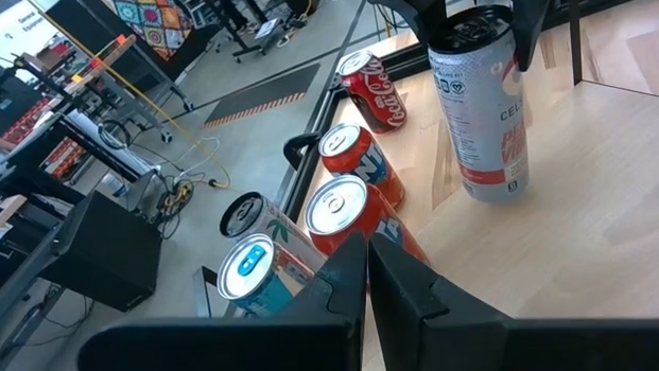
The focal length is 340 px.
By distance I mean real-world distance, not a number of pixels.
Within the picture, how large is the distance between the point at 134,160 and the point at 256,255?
11.198 feet

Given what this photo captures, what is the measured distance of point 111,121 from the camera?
3.21 meters

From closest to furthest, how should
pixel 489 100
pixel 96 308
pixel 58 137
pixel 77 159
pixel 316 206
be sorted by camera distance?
pixel 489 100 → pixel 316 206 → pixel 96 308 → pixel 58 137 → pixel 77 159

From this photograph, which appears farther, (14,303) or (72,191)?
(72,191)

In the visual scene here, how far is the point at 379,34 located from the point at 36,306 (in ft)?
10.33

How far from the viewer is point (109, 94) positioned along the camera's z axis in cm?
384.1

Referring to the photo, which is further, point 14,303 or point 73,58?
point 73,58

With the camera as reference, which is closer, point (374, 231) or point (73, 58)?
point (374, 231)

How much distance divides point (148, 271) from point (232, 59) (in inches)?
130.57

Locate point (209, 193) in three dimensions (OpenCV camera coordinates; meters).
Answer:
(-0.911, 0.061, 2.629)

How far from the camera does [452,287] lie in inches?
2.69

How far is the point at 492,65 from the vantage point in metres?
0.21

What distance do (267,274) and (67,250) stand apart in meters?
2.09

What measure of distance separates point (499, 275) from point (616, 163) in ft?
0.46

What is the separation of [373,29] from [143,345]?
3.26 m

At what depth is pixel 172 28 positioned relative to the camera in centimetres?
505.2

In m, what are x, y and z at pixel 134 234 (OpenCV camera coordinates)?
(-1.332, 0.337, 2.354)

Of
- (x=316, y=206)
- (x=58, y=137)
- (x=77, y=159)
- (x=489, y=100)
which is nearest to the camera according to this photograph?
(x=489, y=100)

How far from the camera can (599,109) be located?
326mm

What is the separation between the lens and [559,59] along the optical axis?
0.46 metres

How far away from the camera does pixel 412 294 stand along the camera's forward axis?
0.215 ft

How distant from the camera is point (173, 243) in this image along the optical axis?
2.45 meters

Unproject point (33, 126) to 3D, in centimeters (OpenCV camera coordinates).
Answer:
(-235.4, -46.8, 274.7)
